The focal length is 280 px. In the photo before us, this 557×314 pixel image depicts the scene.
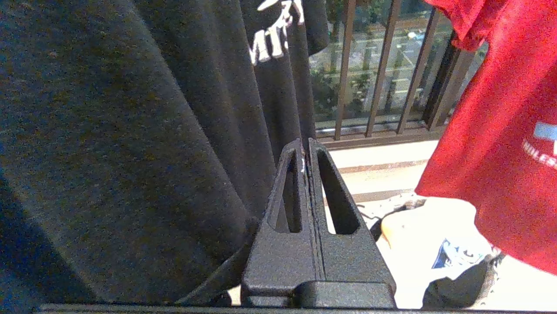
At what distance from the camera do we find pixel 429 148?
1.119 m
